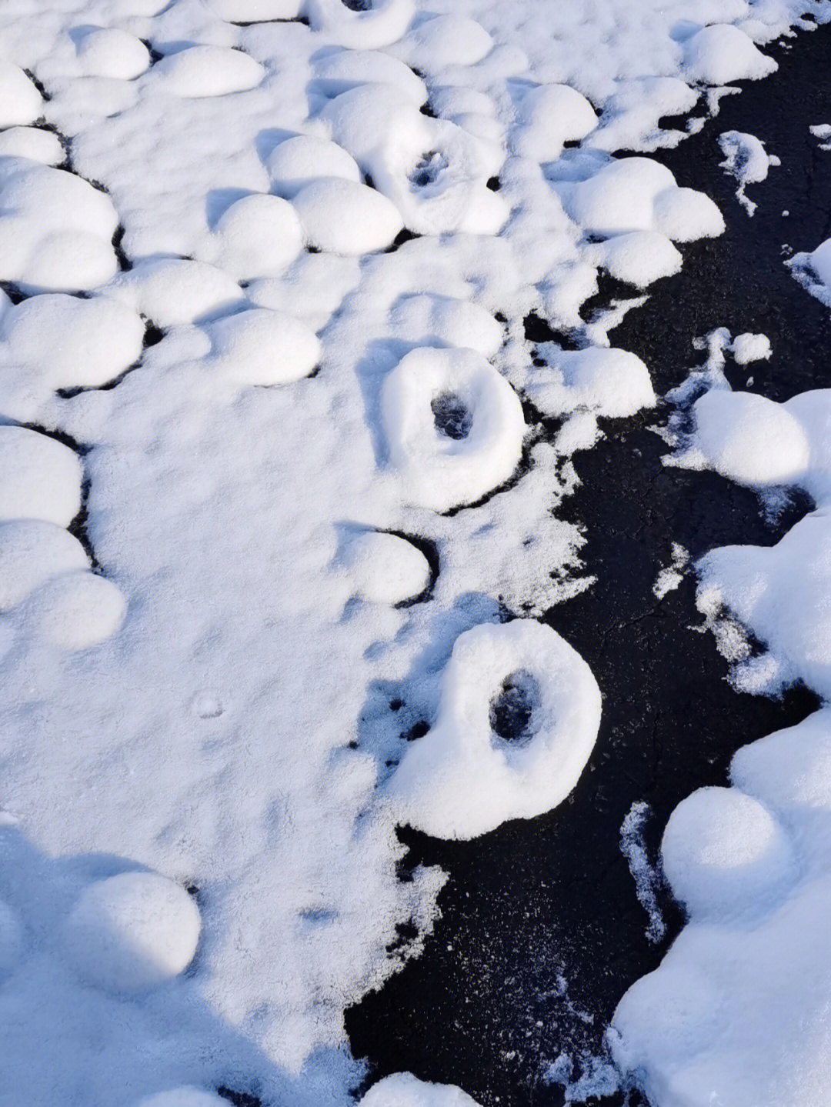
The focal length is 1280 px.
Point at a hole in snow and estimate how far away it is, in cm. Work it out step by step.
Pixel: (513, 708)
Edge pixels: (507, 741), (522, 671)
Apparent size = sqrt((522 - 507)^2 + (741 - 671)^2) = 72 px
Real size: about 8.1 cm
Distance from the camera = focal length * real size / apparent size = 1280 * 8.1 / 72 = 144.0 cm
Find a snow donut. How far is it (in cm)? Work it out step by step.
Pixel: (500, 731)
Edge pixels: (427, 831), (567, 643)
Apparent size = sqrt((567 - 427)^2 + (831 - 643)^2) = 234 px
Real size: about 25.7 cm
Distance from the camera = focal length * real size / apparent size = 1280 * 25.7 / 234 = 140.6 cm
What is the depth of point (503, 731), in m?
1.429
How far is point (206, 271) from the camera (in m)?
1.765
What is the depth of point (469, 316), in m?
1.782
